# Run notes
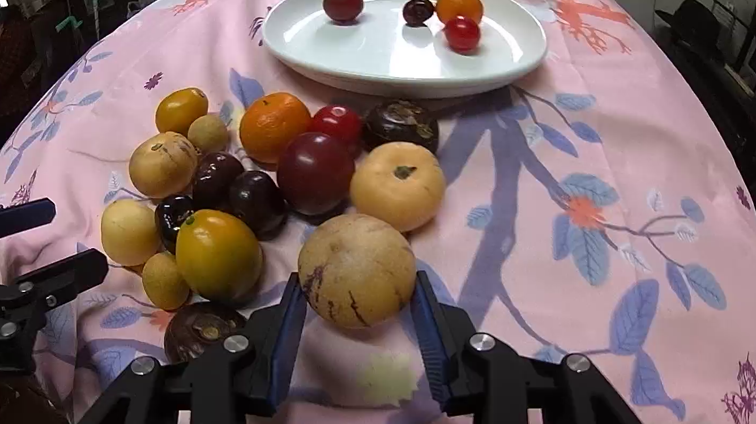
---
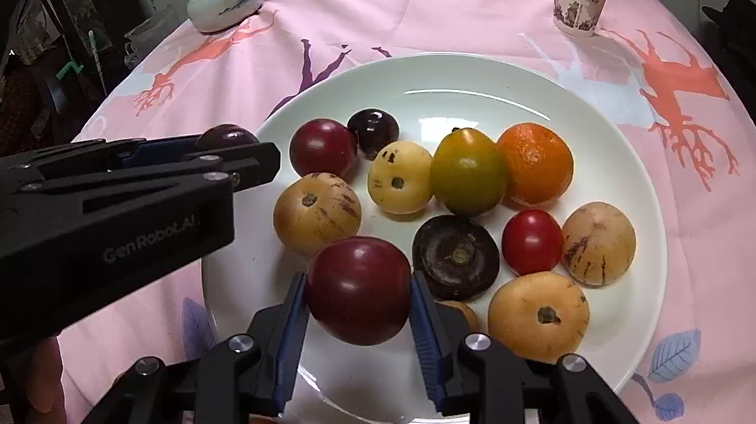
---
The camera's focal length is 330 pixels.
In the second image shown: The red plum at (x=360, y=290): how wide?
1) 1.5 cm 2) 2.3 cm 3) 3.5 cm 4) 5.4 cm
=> 3
